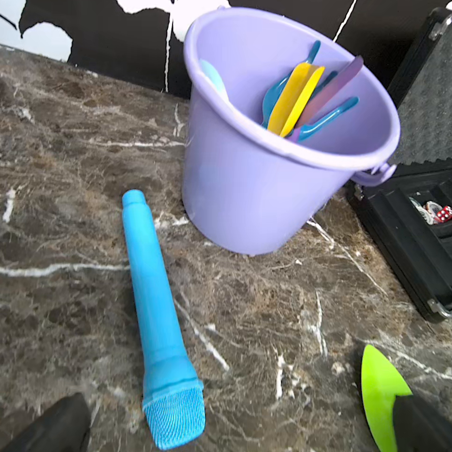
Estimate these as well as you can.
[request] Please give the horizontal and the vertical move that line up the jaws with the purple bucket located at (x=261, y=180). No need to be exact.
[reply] Right: 2 cm and up: 0 cm
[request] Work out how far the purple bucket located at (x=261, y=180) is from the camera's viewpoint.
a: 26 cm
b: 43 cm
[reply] a
